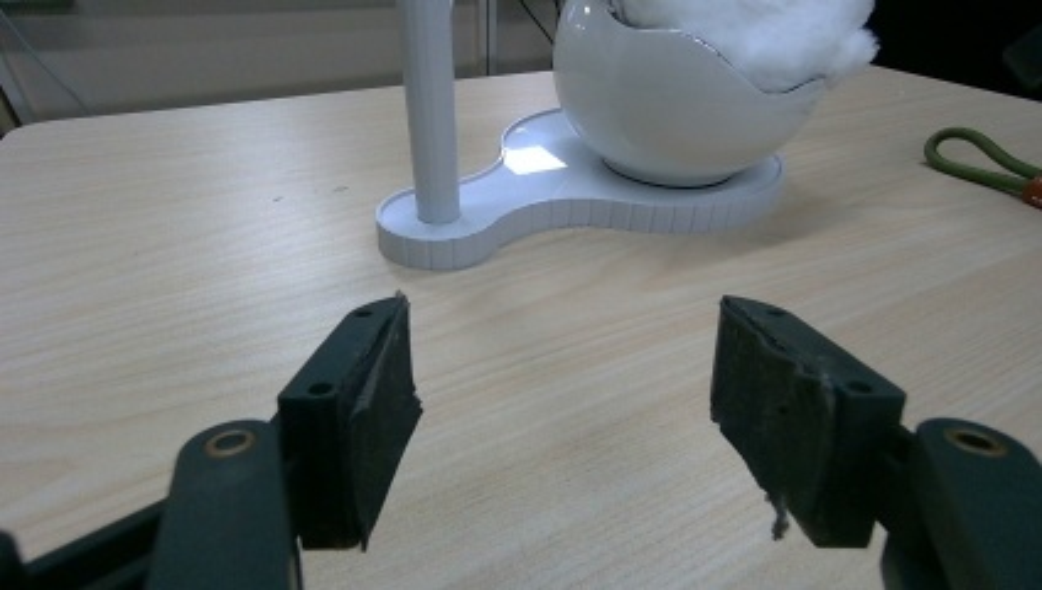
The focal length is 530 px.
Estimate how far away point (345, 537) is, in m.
0.071
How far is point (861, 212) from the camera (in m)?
0.289
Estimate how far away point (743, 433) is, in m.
0.091
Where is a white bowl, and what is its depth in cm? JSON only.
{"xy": [667, 111], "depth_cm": 23.0}
